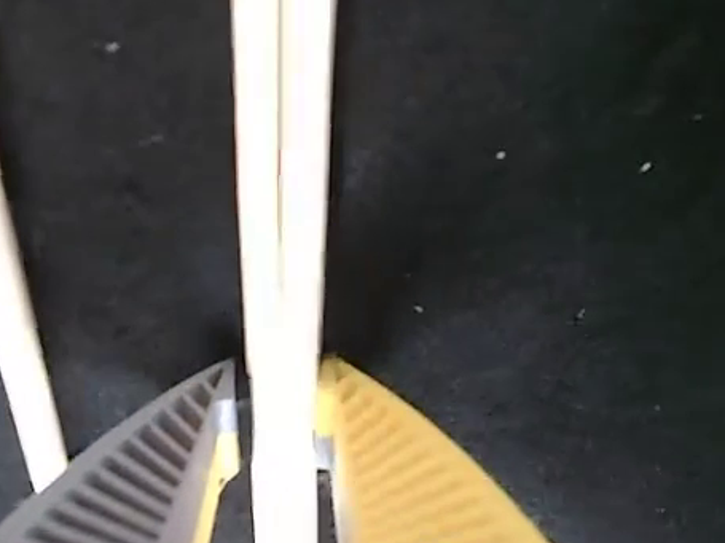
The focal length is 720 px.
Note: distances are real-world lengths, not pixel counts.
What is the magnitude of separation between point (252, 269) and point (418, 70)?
0.038 metres

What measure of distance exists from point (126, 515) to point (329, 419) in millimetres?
36

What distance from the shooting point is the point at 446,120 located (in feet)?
0.333

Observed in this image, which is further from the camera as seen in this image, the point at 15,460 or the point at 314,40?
the point at 15,460

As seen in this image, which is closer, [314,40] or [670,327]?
[314,40]

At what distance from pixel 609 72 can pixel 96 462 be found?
0.087 m

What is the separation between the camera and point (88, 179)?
9.9cm

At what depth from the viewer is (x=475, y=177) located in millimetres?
106

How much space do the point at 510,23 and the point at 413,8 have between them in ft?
0.042

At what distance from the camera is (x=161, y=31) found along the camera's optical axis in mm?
91

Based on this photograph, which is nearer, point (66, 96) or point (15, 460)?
point (66, 96)

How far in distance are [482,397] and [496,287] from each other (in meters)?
0.022

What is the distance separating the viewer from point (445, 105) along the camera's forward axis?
100mm

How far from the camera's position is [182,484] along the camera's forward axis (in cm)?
9.5

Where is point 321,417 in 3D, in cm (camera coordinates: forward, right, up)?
(11.7, -0.7, -2.4)

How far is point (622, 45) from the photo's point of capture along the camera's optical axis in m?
0.100

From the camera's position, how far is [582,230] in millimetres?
113

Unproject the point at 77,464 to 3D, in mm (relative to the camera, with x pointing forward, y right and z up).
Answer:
(94, -38, -26)

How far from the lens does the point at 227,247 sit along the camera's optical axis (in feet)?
0.356

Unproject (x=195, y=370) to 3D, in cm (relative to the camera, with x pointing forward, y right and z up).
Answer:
(11.9, -2.8, -1.6)

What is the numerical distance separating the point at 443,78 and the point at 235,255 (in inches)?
1.56
